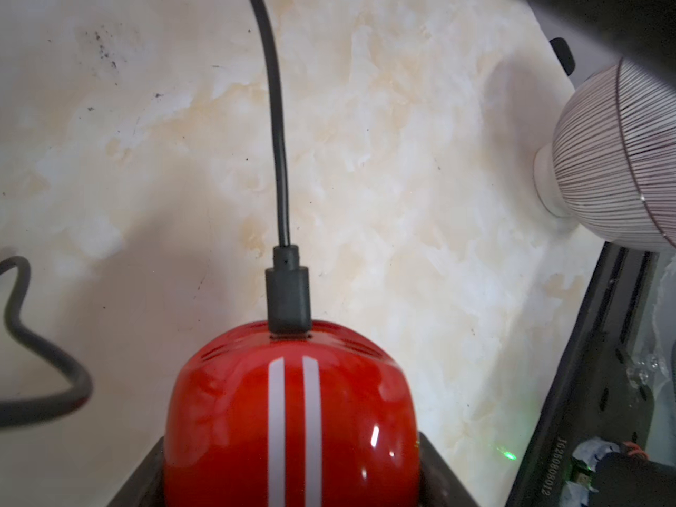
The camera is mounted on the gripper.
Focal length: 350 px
The segment joining the plug @ column 289, row 295 and the spot at column 16, row 453 has a length of 10 centimeters.
Comparing how far the red shaver @ column 291, row 403 and the worktop @ column 404, row 147 are from the camera, the nearer is the red shaver.
Seen from the camera, the plug @ column 289, row 295 lies at a depth of 8 centimeters.
In camera coordinates, the spot at column 166, row 244 has a depth of 12 centimeters.
Between the spot at column 449, row 77 and the spot at column 87, row 423, the one closer to the camera is the spot at column 87, row 423.
The distance between the lens and the spot at column 375, row 313 is 17 centimeters.
